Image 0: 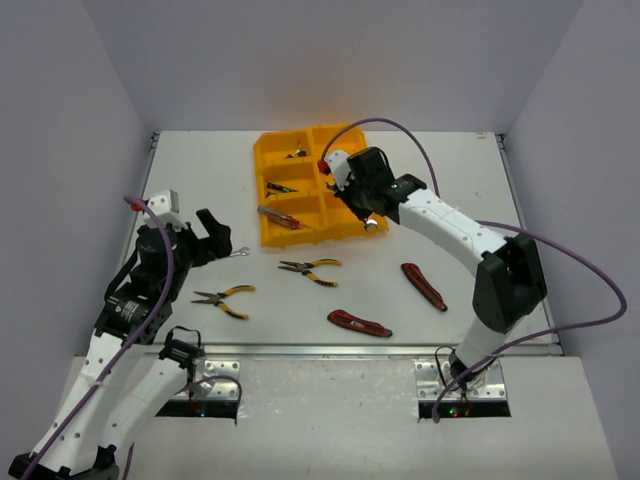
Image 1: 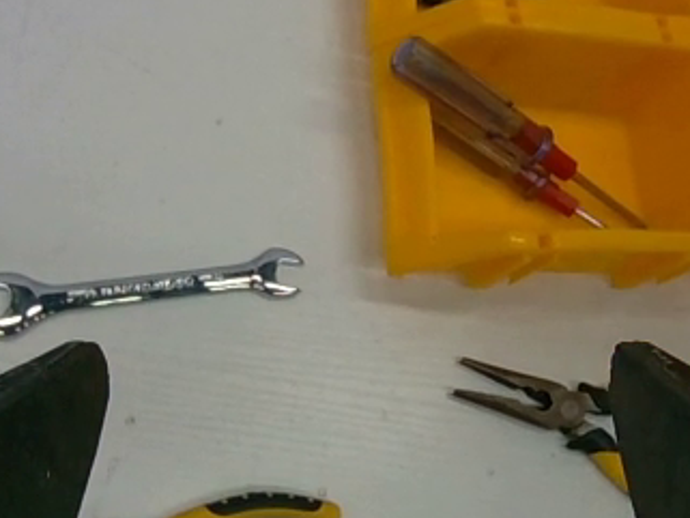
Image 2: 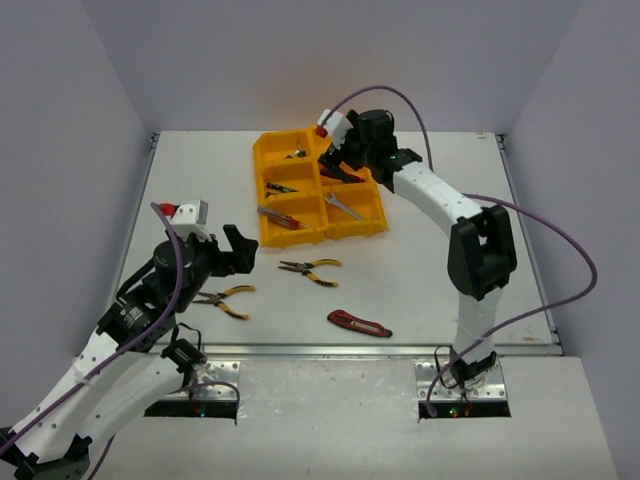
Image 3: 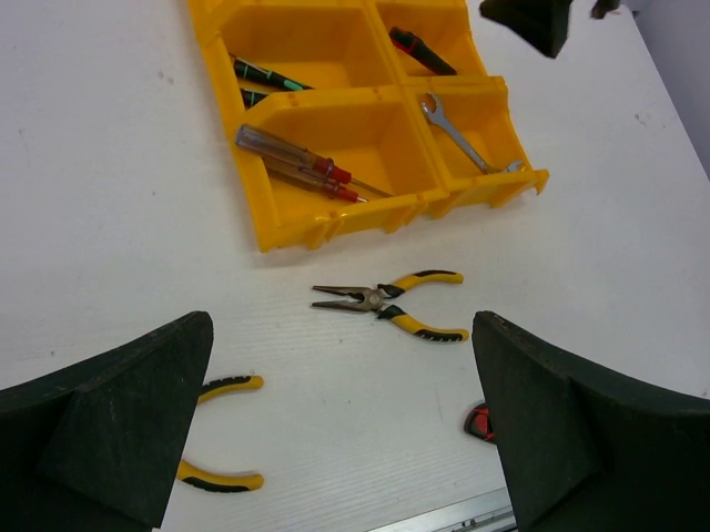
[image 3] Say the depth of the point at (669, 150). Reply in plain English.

The depth of the point at (669, 150) is 26.4 in.

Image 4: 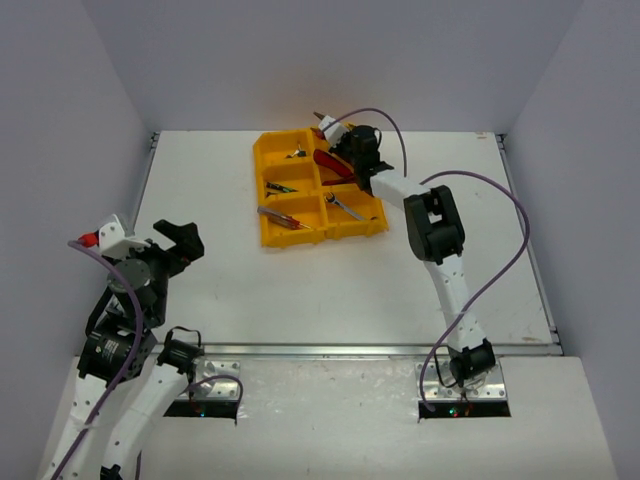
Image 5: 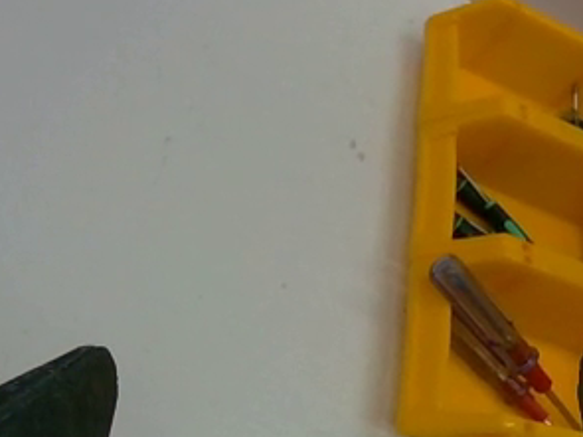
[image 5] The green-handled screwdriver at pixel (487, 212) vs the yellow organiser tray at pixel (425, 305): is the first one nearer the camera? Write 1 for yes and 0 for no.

0

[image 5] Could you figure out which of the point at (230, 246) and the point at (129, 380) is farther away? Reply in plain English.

For the point at (230, 246) versus the point at (129, 380), the deeper object is the point at (230, 246).

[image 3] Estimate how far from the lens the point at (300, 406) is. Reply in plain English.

As far as I can tell, the point at (300, 406) is 14.9 in from the camera.

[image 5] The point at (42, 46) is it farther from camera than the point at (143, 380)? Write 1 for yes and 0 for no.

1

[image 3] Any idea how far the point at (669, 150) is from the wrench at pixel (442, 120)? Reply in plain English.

The estimated distance from the wrench at pixel (442, 120) to the point at (669, 150) is 18.2 in.

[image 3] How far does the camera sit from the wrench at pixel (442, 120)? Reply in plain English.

The wrench at pixel (442, 120) sits 17.5 in from the camera.

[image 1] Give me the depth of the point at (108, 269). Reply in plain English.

From the lens, the point at (108, 269) is about 15.4 in away.

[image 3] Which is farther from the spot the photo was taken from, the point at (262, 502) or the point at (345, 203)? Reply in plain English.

Seen from the camera, of the point at (262, 502) and the point at (345, 203) the further one is the point at (345, 203).

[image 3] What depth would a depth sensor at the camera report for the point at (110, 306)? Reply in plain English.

The z-distance from the camera to the point at (110, 306) is 14.0 in.

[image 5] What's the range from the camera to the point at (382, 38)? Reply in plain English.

The estimated depth of the point at (382, 38) from the camera is 25.4 in.

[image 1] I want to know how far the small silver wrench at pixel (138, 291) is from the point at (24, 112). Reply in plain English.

The segment joining the small silver wrench at pixel (138, 291) and the point at (24, 112) has a length of 4.0 in.

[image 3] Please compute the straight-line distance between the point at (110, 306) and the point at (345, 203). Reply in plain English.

The point at (345, 203) lies at a distance from the point at (110, 306) of about 9.4 in.

